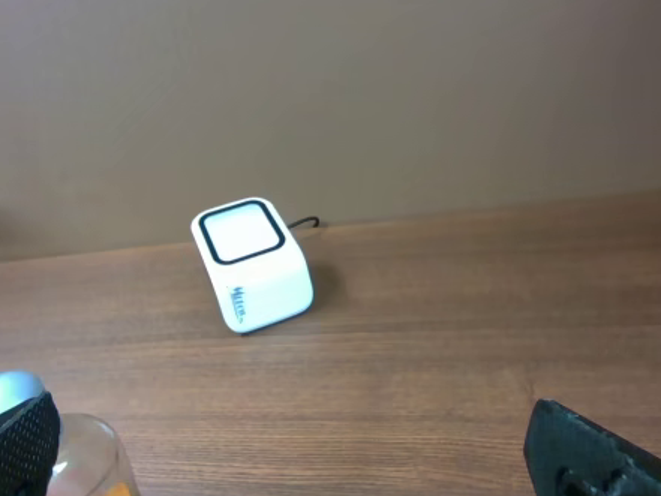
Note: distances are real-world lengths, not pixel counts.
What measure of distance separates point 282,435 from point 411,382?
102mm

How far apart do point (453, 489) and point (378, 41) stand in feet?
1.44

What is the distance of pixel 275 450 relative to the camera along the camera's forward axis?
1.067 ft

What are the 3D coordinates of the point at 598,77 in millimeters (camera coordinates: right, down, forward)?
(280, -180, 528)

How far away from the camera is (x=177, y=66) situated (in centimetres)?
56.1

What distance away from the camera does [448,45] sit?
1.726 feet

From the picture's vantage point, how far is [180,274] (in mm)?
583

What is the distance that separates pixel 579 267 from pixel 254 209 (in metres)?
0.32

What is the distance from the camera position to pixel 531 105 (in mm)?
548

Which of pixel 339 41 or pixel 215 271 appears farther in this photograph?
pixel 339 41

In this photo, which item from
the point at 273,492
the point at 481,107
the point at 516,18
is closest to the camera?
the point at 273,492

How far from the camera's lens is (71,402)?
39.8 cm

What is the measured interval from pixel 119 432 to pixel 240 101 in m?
0.39

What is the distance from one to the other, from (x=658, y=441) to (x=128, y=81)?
1.992 ft

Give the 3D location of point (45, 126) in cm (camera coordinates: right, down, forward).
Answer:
(-37.7, -16.1, 61.2)

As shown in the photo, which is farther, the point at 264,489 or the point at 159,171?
the point at 159,171

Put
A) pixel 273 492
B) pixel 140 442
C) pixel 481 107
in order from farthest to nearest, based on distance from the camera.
pixel 481 107
pixel 140 442
pixel 273 492

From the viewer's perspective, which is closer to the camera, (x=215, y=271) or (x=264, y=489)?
(x=264, y=489)

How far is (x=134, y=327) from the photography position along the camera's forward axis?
1.613ft

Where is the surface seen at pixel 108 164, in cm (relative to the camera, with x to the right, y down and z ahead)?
(-29.8, -11.3, 62.9)

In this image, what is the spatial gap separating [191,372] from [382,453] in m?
0.18

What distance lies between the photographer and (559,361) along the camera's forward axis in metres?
0.36

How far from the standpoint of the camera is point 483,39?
520 mm
